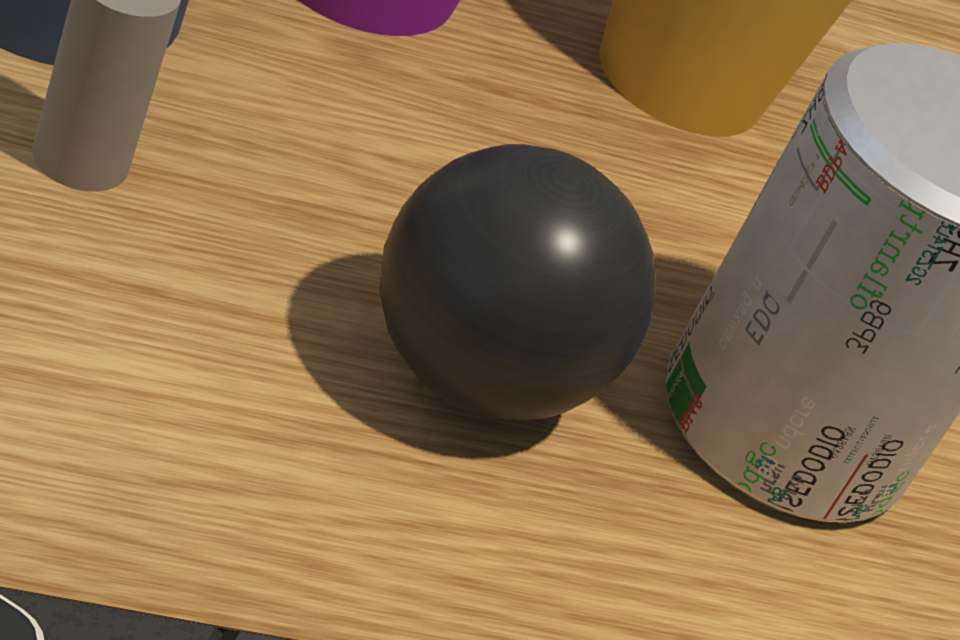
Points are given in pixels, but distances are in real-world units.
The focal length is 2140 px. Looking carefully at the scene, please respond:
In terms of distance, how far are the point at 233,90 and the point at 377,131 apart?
0.044 meters

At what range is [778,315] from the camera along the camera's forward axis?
536 mm

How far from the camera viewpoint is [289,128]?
618 mm

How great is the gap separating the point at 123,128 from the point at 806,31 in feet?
0.734

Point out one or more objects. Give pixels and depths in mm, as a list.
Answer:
- ball (517, 282): 509 mm

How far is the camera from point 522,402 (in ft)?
1.725

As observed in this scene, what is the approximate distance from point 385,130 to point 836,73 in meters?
0.157

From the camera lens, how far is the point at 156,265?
0.556 meters

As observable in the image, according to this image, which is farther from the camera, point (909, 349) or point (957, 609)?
point (957, 609)

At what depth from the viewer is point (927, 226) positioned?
50.2 centimetres

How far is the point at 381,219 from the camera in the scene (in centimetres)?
60.2

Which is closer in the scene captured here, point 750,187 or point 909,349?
point 909,349

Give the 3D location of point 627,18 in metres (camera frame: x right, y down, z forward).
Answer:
(0.047, -0.096, 0.679)

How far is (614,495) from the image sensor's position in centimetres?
55.1

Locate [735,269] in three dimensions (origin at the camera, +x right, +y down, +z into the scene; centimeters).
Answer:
(6.6, -1.3, 55.3)

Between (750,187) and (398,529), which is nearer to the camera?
(398,529)

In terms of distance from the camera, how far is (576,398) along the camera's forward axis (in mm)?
531

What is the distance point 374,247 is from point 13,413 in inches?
5.04
